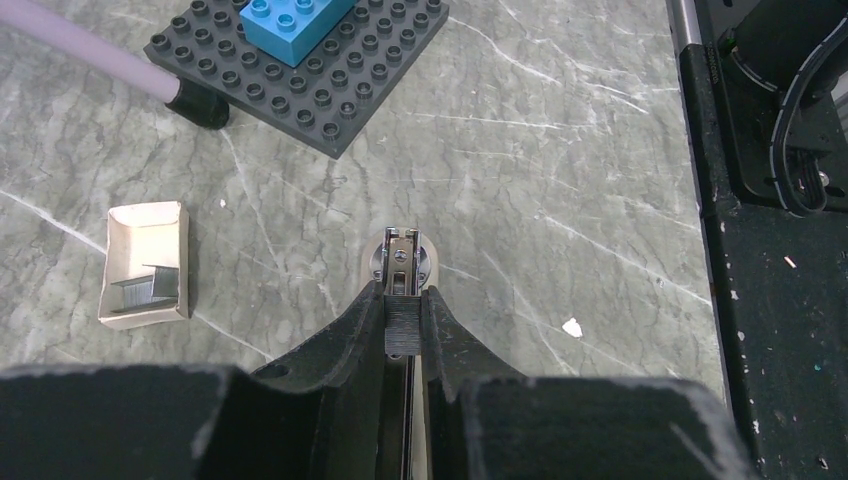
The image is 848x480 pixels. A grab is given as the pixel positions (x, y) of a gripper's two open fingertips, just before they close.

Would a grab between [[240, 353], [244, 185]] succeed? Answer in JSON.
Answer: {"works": false, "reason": "misses"}

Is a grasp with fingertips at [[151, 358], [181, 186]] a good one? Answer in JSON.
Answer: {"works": true}

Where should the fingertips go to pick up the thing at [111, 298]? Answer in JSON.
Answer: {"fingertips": [[86, 275], [213, 258]]}

